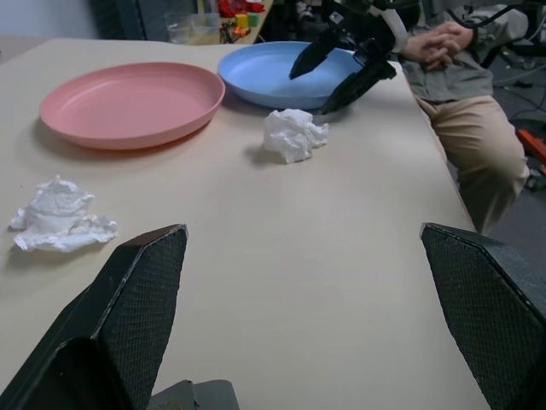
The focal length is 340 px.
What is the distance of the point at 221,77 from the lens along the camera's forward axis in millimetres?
407

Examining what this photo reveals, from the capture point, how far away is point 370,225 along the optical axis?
253mm

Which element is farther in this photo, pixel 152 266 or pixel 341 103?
pixel 341 103

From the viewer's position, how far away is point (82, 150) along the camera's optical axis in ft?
1.063

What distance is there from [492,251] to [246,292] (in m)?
0.155

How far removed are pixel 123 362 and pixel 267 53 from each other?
1.659ft

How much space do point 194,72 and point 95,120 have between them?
13.8cm

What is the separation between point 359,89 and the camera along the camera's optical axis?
36.6cm

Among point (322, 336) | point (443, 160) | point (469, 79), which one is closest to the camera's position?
point (322, 336)

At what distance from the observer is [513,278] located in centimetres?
6.5

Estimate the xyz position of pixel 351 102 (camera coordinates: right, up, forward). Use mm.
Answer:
(98, 128, 407)

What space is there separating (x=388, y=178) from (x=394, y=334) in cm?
15.2

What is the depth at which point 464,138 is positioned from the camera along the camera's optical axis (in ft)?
2.830

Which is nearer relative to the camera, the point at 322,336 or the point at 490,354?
the point at 490,354

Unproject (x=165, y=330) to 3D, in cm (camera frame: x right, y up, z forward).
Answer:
(-2.6, -3.0, 8.2)

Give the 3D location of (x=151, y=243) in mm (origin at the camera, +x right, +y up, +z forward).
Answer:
(-27, -8, 77)

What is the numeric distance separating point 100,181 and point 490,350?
0.296m

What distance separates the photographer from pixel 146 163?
1.020ft

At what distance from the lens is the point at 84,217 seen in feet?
0.790

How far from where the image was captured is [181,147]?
0.332m

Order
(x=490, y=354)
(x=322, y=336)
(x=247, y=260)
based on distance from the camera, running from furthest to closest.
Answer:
(x=247, y=260), (x=322, y=336), (x=490, y=354)

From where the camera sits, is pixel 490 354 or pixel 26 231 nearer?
pixel 490 354

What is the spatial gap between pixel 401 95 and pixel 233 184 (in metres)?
0.277
